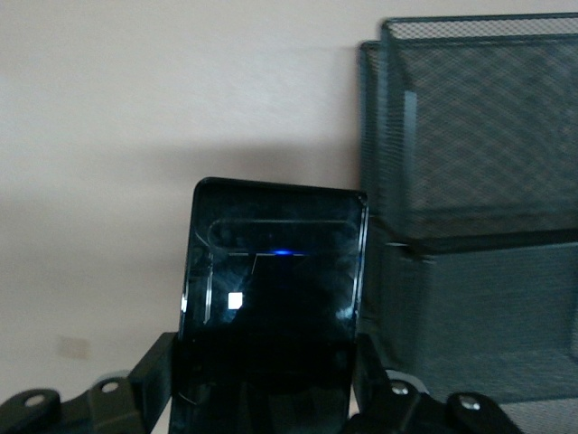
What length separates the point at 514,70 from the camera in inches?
12.21

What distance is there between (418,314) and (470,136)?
0.193m

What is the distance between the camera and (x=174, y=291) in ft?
1.125

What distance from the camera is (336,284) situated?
0.453 ft

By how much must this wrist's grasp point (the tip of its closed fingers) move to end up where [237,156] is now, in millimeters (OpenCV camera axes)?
(-38, -115, 151)

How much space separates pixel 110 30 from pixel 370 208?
256mm

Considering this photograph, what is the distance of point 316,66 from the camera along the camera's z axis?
30.0 cm

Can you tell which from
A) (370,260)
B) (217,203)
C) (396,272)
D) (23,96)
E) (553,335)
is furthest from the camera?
(553,335)

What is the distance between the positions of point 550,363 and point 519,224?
0.563 ft

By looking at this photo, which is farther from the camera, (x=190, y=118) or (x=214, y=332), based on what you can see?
(x=190, y=118)

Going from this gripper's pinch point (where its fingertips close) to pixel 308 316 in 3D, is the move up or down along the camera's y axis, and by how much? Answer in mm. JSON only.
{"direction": "up", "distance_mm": 21}

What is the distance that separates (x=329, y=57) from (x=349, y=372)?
256 mm

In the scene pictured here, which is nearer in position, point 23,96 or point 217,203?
point 217,203

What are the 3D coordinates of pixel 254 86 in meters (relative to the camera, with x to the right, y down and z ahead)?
(-0.032, -0.114, 0.301)

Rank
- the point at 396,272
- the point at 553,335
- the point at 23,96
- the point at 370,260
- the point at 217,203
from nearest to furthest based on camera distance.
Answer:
the point at 217,203 < the point at 396,272 < the point at 370,260 < the point at 23,96 < the point at 553,335

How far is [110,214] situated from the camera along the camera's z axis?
32.0 centimetres

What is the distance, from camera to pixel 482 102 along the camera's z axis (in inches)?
12.41

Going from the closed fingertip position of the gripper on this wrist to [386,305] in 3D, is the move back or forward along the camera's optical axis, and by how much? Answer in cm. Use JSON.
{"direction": "forward", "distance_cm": 7.5}

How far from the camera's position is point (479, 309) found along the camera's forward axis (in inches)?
14.44

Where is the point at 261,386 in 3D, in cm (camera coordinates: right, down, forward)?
(-1.2, 6.6, 13.6)

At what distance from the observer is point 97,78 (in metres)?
0.291

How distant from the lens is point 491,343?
37.9 centimetres

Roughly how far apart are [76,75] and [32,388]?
315 mm

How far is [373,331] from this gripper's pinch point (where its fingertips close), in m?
0.136

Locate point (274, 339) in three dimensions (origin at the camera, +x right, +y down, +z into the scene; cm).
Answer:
(-0.7, 4.7, 13.7)

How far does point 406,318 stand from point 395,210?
6.8cm
